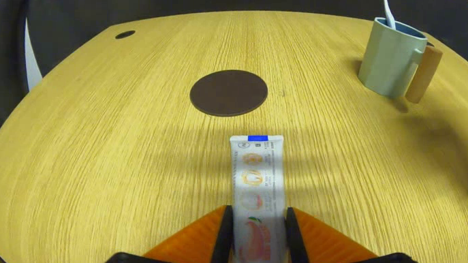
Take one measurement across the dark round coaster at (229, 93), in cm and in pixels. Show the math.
Physical size ≈ 9.8 cm
Edge pixels: (190, 93), (268, 93)
Size in pixels = 268 − 190 = 78 px
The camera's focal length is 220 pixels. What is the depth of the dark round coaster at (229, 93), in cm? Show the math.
Depth = focal length × physical size / size in pixels = 220 × 9.8 / 78 = 27.6 cm
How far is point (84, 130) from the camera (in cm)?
20.9
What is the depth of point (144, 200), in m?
0.156
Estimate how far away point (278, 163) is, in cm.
14.5
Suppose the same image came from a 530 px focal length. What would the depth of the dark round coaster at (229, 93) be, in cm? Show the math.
Depth = focal length × physical size / size in pixels = 530 × 9.8 / 78 = 66.6 cm
